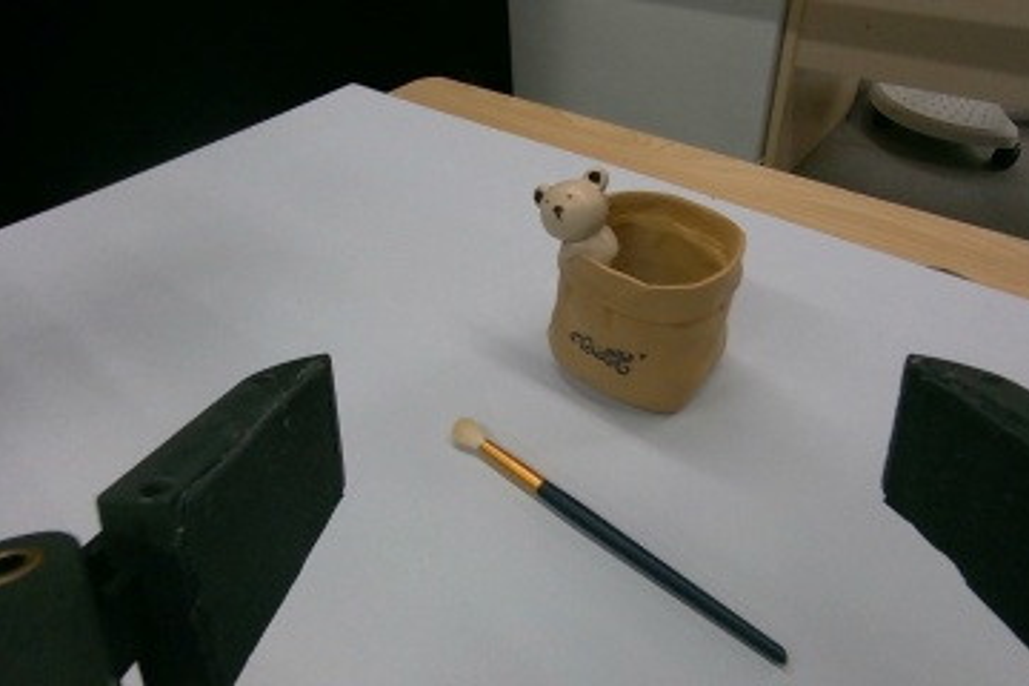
[request] What is the depth value of the mustard-tan pouch-shaped pot?
[reply] ~0.242 m
[request] Estimate the mustard-tan pouch-shaped pot's real width, not how big it looks in the image.
[reply] ~0.072 m
[request] Determine whether the cream bear or the table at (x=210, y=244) is closer to the camera.
[reply] the cream bear
[request] How much distance separates the camera from the brush?
[reply] ~0.238 m
